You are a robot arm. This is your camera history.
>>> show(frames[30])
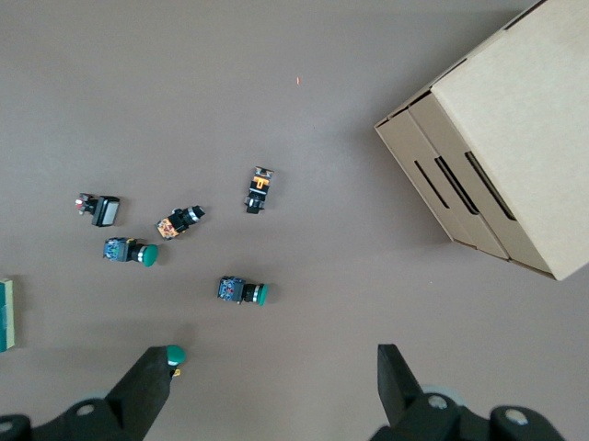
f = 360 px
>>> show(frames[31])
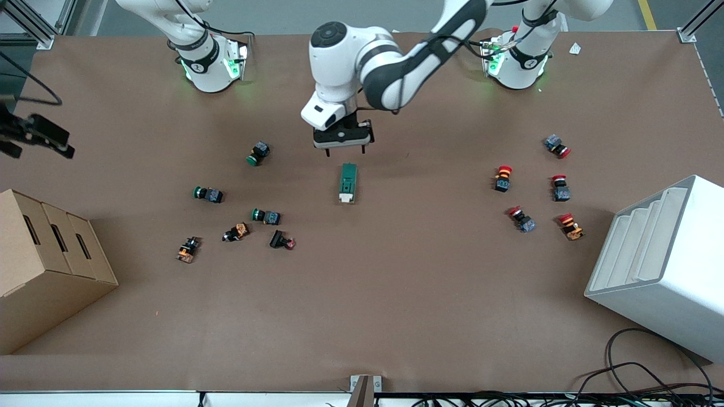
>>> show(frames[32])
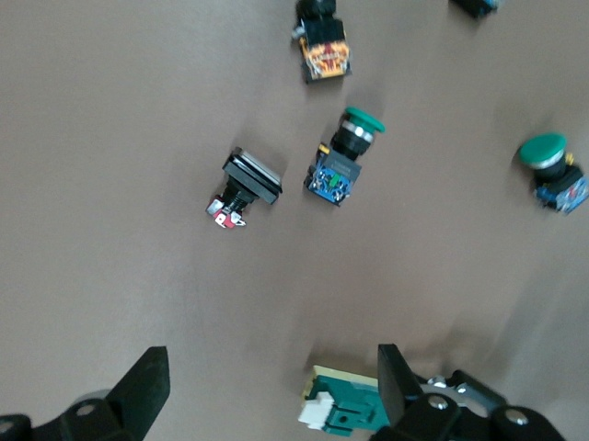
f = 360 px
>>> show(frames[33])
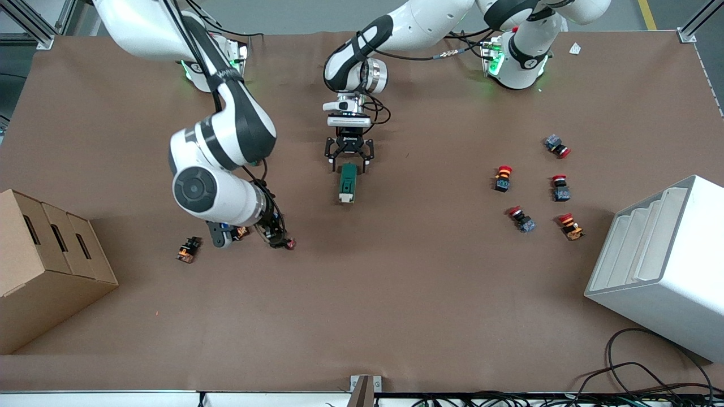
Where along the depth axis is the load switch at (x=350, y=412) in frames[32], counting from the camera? Around 35.1 centimetres.
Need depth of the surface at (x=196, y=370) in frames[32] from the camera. Estimated at 36.1 centimetres.
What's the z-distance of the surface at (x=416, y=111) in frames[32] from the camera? It's roughly 32.2 centimetres from the lens.
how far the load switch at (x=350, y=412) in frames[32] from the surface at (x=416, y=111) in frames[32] Close to 29.7 centimetres.
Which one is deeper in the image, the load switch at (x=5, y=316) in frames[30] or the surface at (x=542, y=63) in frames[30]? I'd go with the load switch at (x=5, y=316) in frames[30].
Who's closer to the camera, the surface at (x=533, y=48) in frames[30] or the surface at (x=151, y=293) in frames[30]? That would be the surface at (x=533, y=48) in frames[30].
